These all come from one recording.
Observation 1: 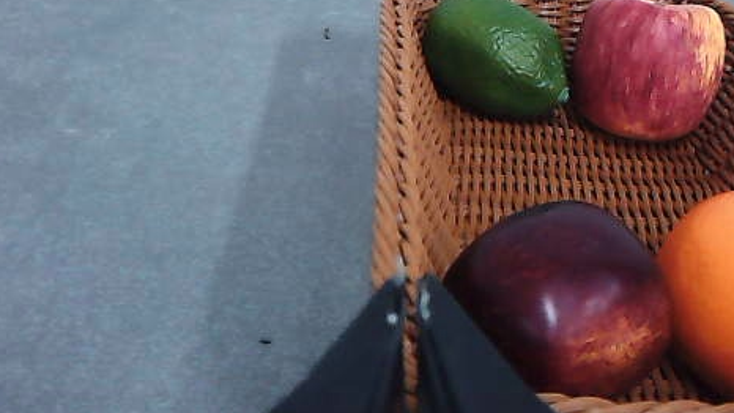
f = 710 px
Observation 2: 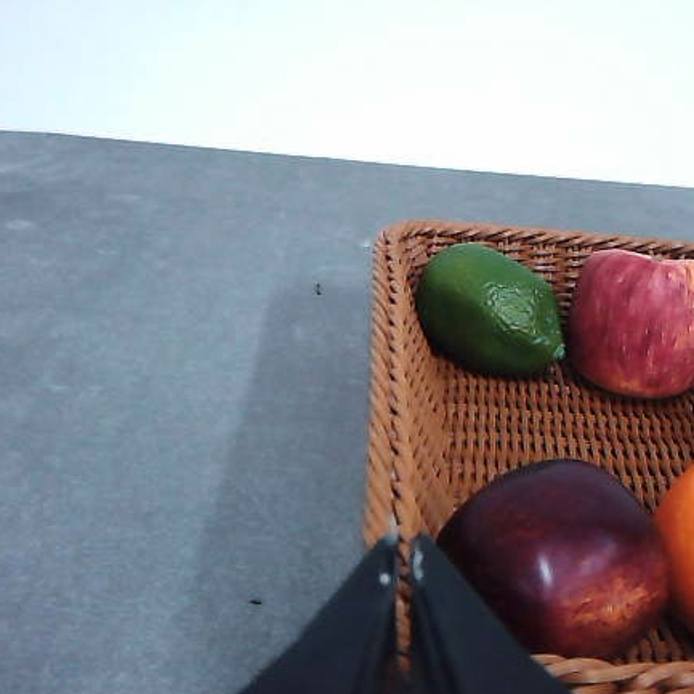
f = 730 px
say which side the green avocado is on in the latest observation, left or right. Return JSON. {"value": "right"}
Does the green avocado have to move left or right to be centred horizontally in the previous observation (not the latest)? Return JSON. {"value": "left"}
